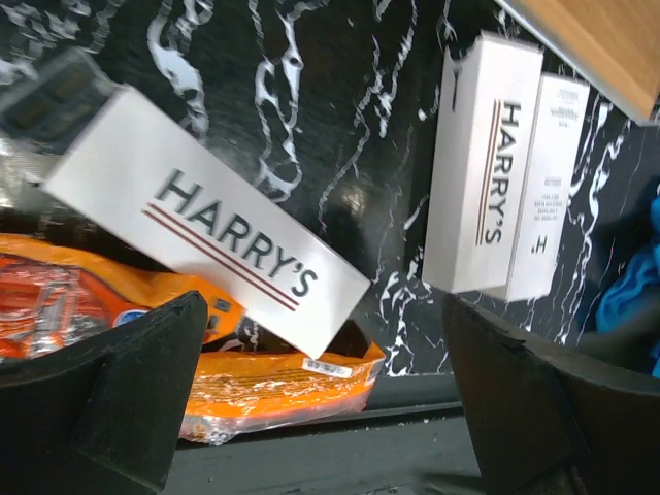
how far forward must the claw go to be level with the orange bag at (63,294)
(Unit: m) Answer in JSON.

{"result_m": 0.017}

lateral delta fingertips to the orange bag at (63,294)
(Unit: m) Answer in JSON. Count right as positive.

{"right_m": -0.117}

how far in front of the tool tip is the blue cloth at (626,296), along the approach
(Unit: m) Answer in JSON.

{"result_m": 0.166}

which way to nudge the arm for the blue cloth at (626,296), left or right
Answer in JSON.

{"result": "right"}

